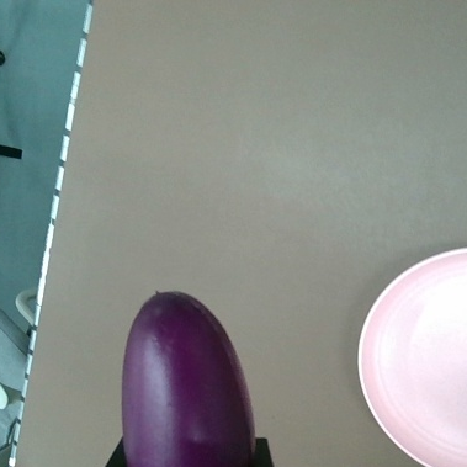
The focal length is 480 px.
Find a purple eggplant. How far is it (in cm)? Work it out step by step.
Position in the image: (186, 403)
Edges: (123, 441), (254, 441)
Size in pixels = 254 - 123 = 131 px
Real size ≈ 3.5 cm
Distance = focal length * real size / size in pixels = 480 * 3.5 / 131 = 12.8 cm
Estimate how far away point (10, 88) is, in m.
1.827
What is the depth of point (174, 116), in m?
0.538
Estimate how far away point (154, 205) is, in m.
0.562
